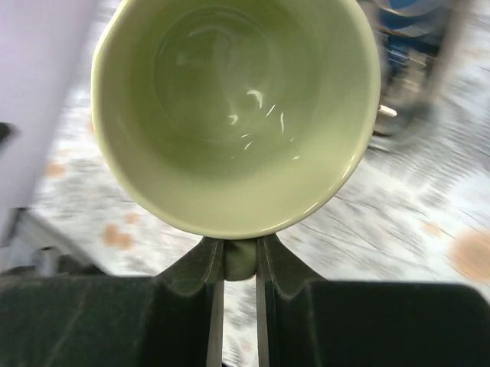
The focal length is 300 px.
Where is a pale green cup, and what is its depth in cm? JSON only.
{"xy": [235, 106], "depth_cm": 16.3}
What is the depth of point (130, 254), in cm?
49.0
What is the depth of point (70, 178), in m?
0.606
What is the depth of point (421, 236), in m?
0.298
